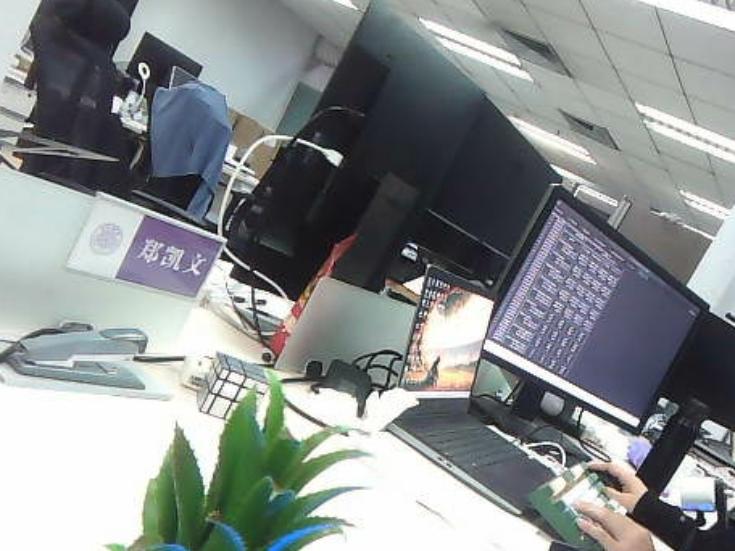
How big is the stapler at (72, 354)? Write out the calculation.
Physical span ≈ 10.9 cm
Opposite edges: (17, 351), (131, 358)
Apparent span = sqrt((131 - 17)^2 + (358 - 351)^2) = 114 px
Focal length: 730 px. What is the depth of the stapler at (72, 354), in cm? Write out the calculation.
Depth = focal length * physical span / apparent span = 730 * 10.9 / 114 = 69.8 cm
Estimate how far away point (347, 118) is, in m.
1.235
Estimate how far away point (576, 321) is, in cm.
156.6
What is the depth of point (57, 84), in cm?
220.3
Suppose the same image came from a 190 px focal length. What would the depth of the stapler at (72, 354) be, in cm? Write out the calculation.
Depth = focal length * physical span / apparent span = 190 * 10.9 / 114 = 18.2 cm
